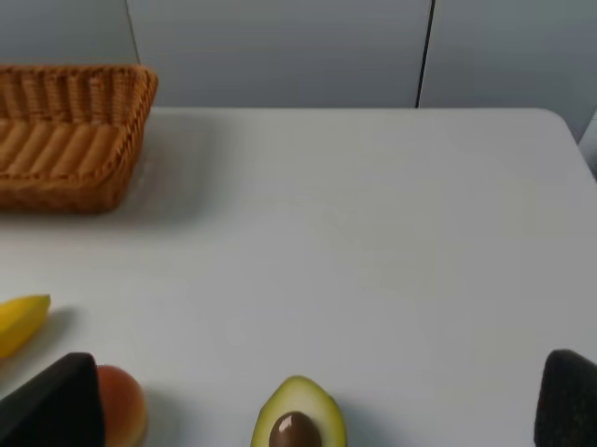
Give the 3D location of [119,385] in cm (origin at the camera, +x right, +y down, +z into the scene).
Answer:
(-12.1, 10.7, 38.4)

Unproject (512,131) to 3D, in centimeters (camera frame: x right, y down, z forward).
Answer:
(23.9, -10.5, 64.5)

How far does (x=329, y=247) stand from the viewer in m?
0.526

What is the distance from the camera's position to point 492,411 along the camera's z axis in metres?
0.420

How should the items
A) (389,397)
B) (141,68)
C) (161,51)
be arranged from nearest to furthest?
(389,397)
(141,68)
(161,51)

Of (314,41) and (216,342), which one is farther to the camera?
(314,41)

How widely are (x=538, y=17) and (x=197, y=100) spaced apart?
1.441ft

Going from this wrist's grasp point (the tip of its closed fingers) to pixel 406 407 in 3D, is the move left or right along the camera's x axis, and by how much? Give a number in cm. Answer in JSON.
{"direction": "right", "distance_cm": 7.5}

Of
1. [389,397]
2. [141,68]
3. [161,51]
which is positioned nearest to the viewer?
[389,397]

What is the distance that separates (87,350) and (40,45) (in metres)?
0.484

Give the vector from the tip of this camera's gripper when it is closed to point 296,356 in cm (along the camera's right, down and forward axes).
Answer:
(-0.6, 7.4, 32.9)

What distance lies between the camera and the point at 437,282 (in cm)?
49.9

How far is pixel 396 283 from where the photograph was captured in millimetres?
498

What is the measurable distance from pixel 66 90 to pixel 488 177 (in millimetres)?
462

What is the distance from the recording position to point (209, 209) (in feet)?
1.833

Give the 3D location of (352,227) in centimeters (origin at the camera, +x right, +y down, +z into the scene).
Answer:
(4.9, 0.3, 54.3)

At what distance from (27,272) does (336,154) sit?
0.324m

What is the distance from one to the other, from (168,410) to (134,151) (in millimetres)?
258

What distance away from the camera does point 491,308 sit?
481 mm

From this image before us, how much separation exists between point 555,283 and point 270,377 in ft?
0.859

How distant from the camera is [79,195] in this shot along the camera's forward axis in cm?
51.0

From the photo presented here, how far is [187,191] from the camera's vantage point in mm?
576

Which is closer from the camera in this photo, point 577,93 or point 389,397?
point 389,397

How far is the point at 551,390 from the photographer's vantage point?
122 mm

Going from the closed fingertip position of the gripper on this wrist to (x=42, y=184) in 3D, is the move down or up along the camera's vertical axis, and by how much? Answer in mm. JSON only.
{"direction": "up", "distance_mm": 64}

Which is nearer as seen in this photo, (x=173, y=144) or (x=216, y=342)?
(x=216, y=342)

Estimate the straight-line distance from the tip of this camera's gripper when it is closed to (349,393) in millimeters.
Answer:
325
